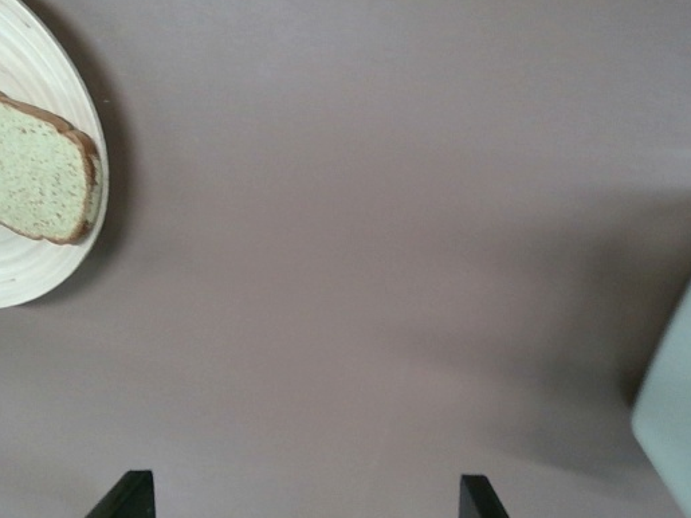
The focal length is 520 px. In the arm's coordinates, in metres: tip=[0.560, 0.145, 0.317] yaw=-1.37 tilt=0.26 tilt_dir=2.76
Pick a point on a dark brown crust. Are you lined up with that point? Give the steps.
Dark brown crust: pixel (83, 142)
Spot straight below the gripper: (380, 245)
Gap right in the image ≈ -0.247 m
Gap up in the image ≈ 0.093 m
Image right, in the arm's axes = (cos(yaw), sin(yaw)) = (cos(-1.37), sin(-1.37)) = (0.199, -0.980)
Image up, in the arm's axes = (-sin(yaw), cos(yaw)) = (0.980, 0.199)
Move = gap right × image right + gap up × image up = -0.247 × (0.199, -0.980) + 0.093 × (0.980, 0.199) = (0.042, 0.261) m
Target = tip + move = (0.560, 0.145) + (0.042, 0.261) = (0.602, 0.406) m
Length of the move = √(0.042² + 0.261²) = 0.264 m
Lined up (within 0.02 m)? 0.264 ≥ 0.02, so no
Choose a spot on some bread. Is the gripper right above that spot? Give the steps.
Bread: pixel (18, 167)
Spot straight below the gripper: (380, 245)
Gap right in the image ≈ -0.319 m
Gap up in the image ≈ 0.073 m
Image right, in the arm's axes = (cos(yaw), sin(yaw)) = (cos(-1.37), sin(-1.37)) = (0.199, -0.980)
Image up, in the arm's axes = (-sin(yaw), cos(yaw)) = (0.980, 0.199)
Move = gap right × image right + gap up × image up = -0.319 × (0.199, -0.980) + 0.073 × (0.980, 0.199) = (0.008, 0.327) m
Target = tip + move = (0.560, 0.145) + (0.008, 0.327) = (0.568, 0.472) m
Length of the move = √(0.008² + 0.327²) = 0.327 m
Lined up (within 0.02 m)? 0.327 ≥ 0.02, so no
